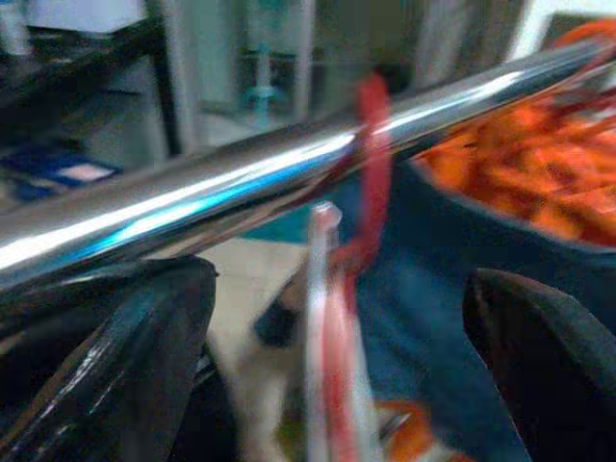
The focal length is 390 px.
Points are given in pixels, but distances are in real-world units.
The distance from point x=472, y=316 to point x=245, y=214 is 2.5 inches.
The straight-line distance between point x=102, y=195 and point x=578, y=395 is 4.0 inches.
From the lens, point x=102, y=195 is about 3.5 inches away.
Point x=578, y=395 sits 2.5 inches from the camera.
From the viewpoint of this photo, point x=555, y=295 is 3.0 inches away.
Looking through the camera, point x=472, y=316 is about 3.8 inches away.
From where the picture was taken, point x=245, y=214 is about 4.1 inches away.
